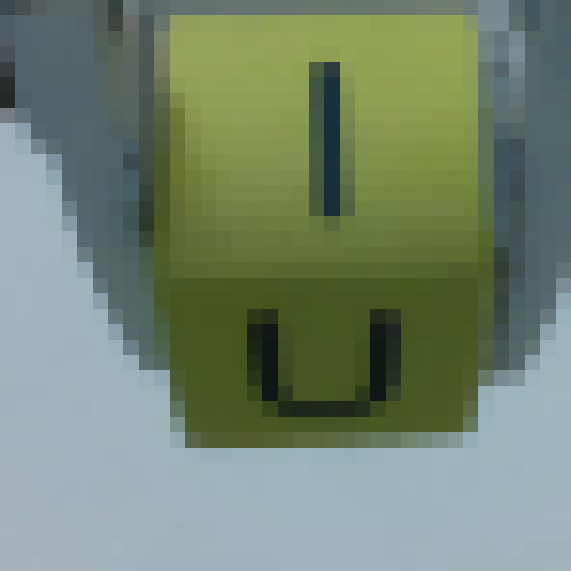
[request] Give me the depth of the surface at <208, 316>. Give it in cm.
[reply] 18.5 cm
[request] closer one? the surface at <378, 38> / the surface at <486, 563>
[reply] the surface at <378, 38>
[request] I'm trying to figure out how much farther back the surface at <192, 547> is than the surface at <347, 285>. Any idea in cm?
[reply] 10.7 cm
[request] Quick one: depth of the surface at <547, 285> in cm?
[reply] 19.2 cm
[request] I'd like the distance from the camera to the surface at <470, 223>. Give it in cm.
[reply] 17.5 cm
